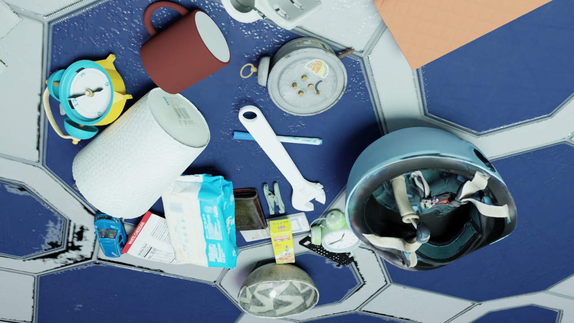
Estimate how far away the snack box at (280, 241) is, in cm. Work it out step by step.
Endpoints: (279, 219), (284, 263)
Physical span ~ 8.9 cm
Span in the image = sqrt((284 - 279)**2 + (263 - 219)**2) = 44 px
Focal length ~ 410 px
Distance from the camera = focal length * physical span / span in the image = 410 * 8.9 / 44 = 82.9 cm
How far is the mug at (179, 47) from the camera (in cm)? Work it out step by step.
Endpoints: (173, 2), (173, 93)
Physical span ~ 11.3 cm
Span in the image = 93 - 2 = 91 px
Distance from the camera = focal length * physical span / span in the image = 410 * 11.3 / 91 = 50.9 cm
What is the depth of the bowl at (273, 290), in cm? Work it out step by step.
Endpoints: (238, 294), (319, 294)
Physical span ~ 18.0 cm
Span in the image = 319 - 238 = 81 px
Distance from the camera = focal length * physical span / span in the image = 410 * 18.0 / 81 = 91.1 cm
